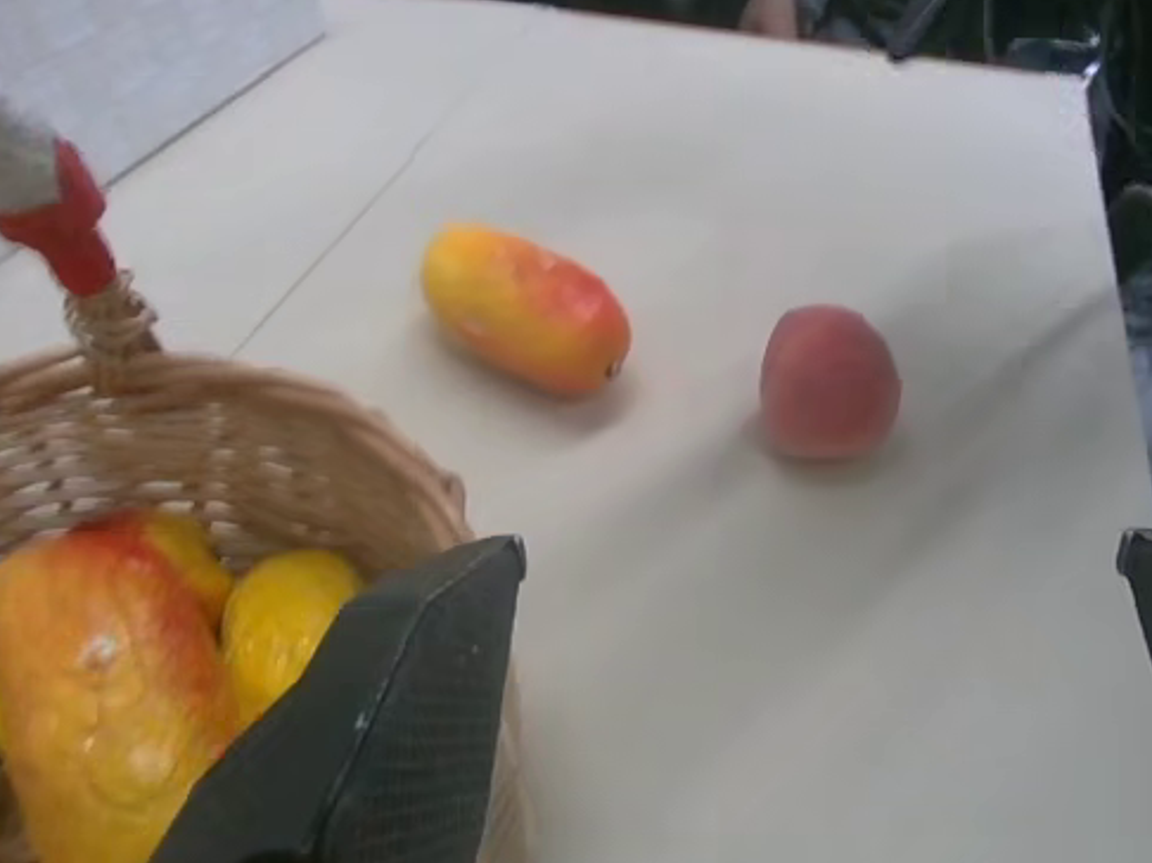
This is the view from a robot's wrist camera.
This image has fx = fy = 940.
The plumper orange-yellow mango located at column 520, row 304 has a depth from the camera of 370 mm.
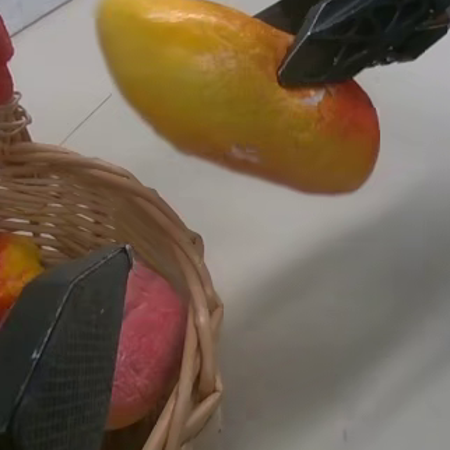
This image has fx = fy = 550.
The plumper orange-yellow mango located at column 192, row 62 has a depth from the camera of 166 mm.
